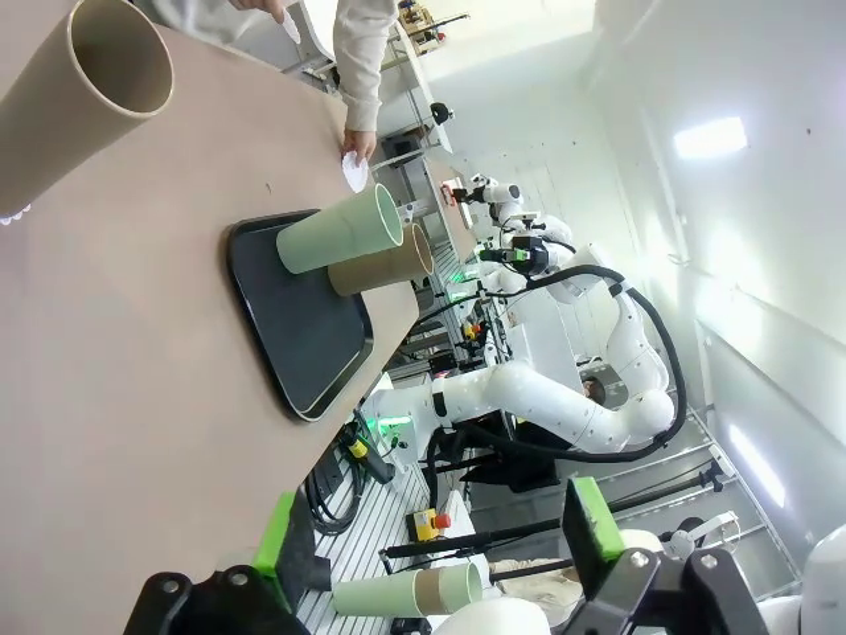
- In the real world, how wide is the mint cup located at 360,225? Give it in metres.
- 0.073 metres.
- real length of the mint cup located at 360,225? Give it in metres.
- 0.169 metres.
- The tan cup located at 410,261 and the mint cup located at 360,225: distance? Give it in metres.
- 0.149 metres.
